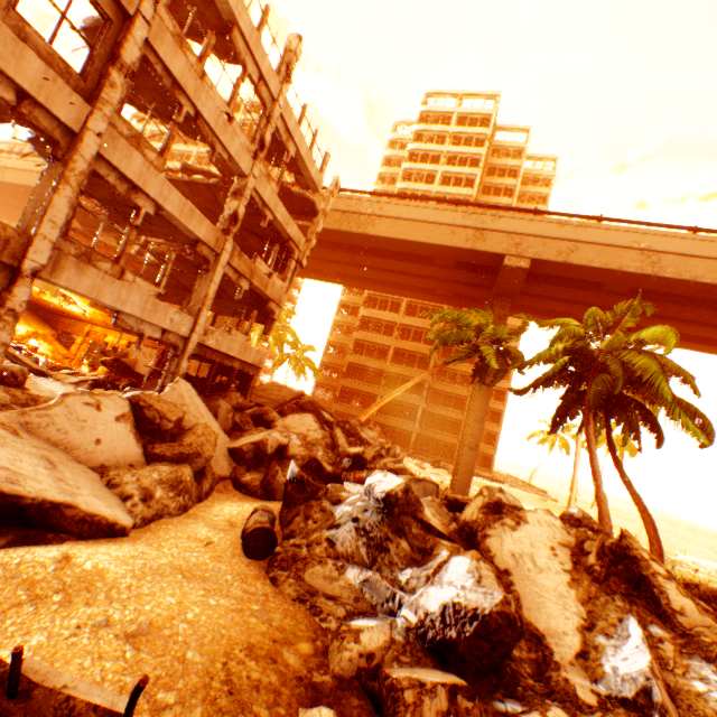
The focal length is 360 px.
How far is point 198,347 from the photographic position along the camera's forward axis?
12.4 metres

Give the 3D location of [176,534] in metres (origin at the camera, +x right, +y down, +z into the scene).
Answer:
(-2.81, 2.72, 5.53)

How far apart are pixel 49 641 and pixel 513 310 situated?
35.5 metres

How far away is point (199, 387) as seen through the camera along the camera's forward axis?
14.8m

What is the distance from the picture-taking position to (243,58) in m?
11.3

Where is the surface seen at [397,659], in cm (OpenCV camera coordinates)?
(44, 341, 406)

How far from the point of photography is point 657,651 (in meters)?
4.36

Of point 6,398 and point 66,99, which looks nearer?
point 6,398

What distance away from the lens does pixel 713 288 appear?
21844mm

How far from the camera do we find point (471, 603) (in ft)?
14.0

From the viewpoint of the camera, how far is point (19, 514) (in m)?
4.07

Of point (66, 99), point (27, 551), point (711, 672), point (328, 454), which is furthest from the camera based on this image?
point (328, 454)

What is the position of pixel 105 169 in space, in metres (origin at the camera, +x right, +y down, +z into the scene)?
(-5.73, -4.28, 8.13)

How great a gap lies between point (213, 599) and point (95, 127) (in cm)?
927

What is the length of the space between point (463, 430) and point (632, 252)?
54.4ft

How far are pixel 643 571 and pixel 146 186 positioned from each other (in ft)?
42.0

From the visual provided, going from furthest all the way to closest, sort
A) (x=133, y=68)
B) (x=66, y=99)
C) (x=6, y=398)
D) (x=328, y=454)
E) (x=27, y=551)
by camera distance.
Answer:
1. (x=328, y=454)
2. (x=133, y=68)
3. (x=66, y=99)
4. (x=6, y=398)
5. (x=27, y=551)

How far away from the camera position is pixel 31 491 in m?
4.08

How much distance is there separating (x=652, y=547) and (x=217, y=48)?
24.9 meters

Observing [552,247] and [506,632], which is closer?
[506,632]

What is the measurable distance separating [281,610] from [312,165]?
17.2 metres

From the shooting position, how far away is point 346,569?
5.27 meters

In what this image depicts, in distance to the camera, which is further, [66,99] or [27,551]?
[66,99]
